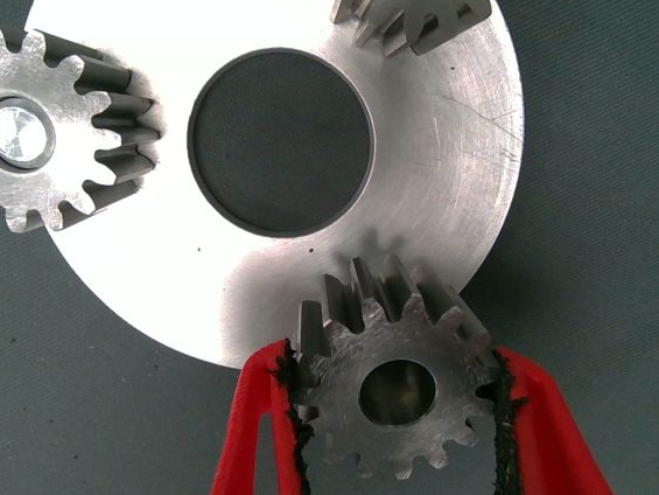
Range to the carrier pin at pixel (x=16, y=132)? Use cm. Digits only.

9.3

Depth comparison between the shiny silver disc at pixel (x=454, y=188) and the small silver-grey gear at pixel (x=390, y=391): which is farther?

shiny silver disc

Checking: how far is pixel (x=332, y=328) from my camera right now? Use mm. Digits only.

85

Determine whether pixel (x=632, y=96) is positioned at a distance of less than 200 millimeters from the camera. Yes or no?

yes

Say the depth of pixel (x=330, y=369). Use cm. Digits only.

8.6

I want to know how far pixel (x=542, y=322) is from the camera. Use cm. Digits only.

14.9

